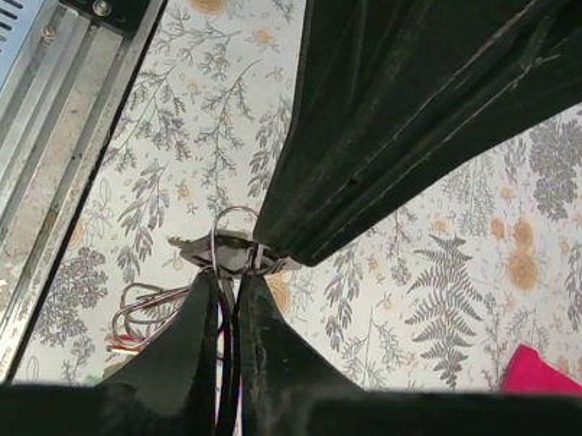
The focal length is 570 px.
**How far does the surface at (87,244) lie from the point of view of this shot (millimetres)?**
443 mm from the camera.

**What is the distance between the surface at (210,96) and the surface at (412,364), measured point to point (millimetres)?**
About 325 mm, straight-line.

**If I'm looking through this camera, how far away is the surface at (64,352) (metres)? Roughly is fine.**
That's 0.42 m.

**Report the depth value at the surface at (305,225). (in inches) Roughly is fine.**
Maybe 5 in.

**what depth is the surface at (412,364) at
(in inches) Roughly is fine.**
Close to 22 in.

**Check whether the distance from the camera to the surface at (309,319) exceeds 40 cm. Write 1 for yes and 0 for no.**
1

